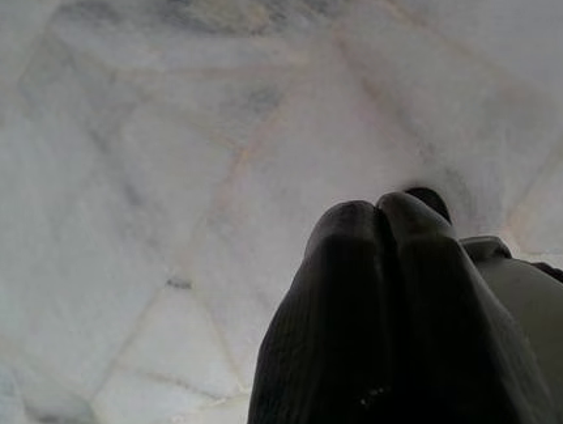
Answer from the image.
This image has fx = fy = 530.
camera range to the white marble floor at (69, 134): 29.0 inches
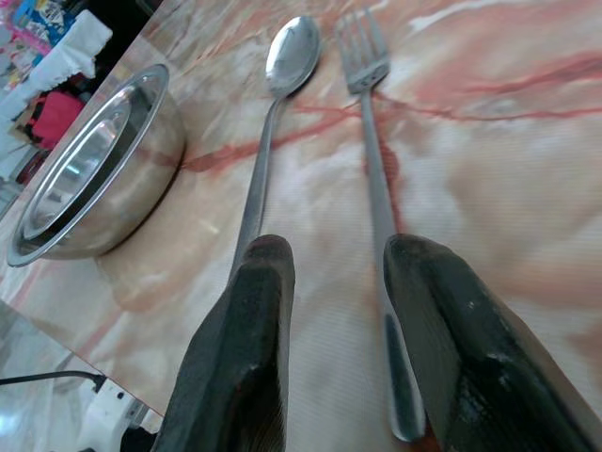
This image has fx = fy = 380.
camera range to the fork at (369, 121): 6.3 inches
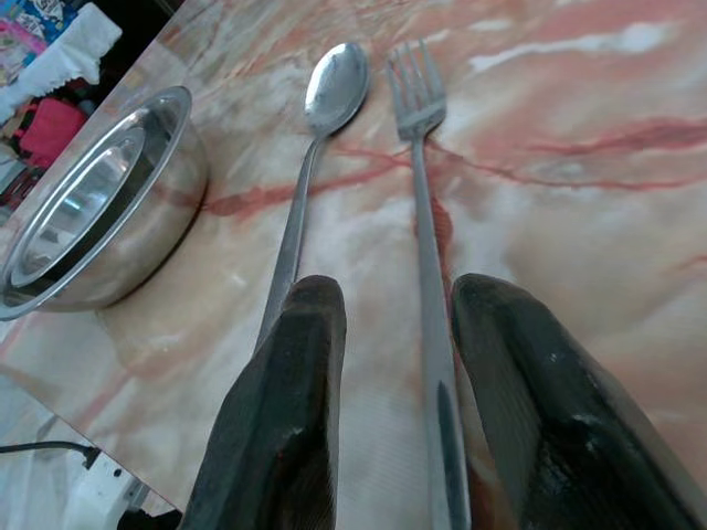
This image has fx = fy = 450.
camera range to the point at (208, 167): 11.2 inches
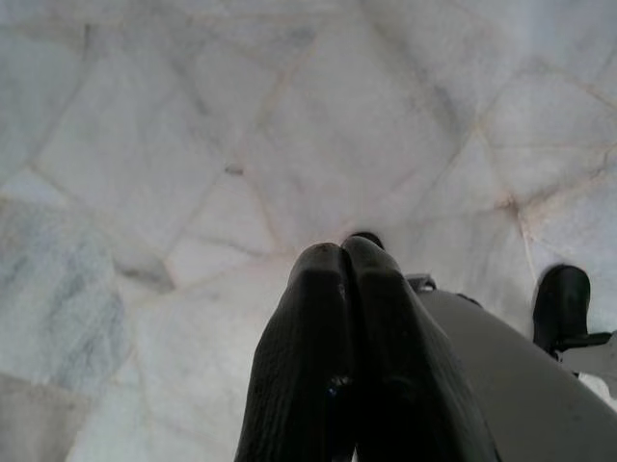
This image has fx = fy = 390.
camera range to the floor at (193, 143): 27.6 inches
